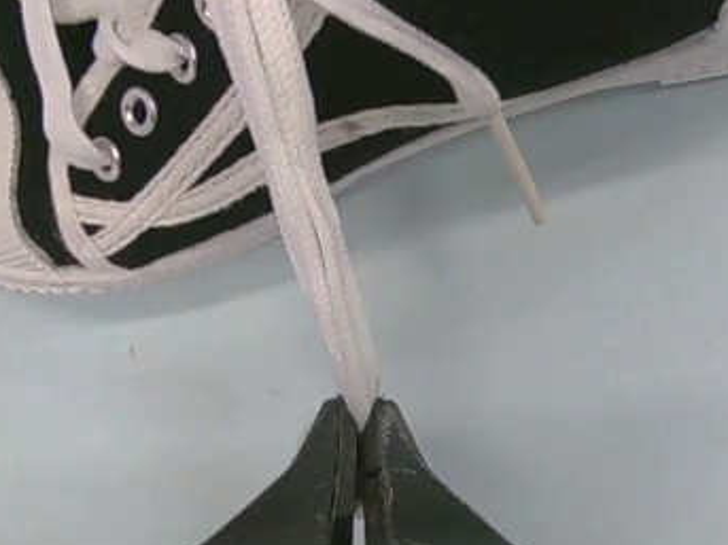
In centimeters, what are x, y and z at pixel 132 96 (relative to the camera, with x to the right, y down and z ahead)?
(-4.2, -3.2, 15.3)

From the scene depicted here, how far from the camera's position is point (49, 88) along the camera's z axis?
0.160 m

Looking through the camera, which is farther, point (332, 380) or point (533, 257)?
point (332, 380)

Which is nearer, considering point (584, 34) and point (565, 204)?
point (584, 34)

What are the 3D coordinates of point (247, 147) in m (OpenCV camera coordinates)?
(-0.020, -0.022, 0.146)

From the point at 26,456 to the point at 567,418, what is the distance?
0.534 feet

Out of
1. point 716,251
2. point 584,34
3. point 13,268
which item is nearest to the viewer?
point 584,34

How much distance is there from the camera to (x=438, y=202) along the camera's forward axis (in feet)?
0.633

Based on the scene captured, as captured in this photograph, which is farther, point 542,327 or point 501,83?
point 542,327

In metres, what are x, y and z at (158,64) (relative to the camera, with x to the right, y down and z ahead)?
(-0.035, -0.036, 0.145)

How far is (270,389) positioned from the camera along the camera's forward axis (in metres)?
0.215

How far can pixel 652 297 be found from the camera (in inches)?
6.98

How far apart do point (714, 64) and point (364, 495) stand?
10.1 cm

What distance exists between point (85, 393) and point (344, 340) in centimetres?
13.8

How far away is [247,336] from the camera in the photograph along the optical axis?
216 mm

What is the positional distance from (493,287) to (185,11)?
9.1cm

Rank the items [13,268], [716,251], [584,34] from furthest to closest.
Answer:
[13,268] → [716,251] → [584,34]

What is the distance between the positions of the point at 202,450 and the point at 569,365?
10.2 centimetres

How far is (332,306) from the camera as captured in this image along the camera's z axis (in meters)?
0.124

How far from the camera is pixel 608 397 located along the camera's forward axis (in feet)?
0.599

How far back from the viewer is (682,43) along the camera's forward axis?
126 millimetres

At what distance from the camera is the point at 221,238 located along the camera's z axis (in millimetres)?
173

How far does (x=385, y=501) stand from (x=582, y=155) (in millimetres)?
108
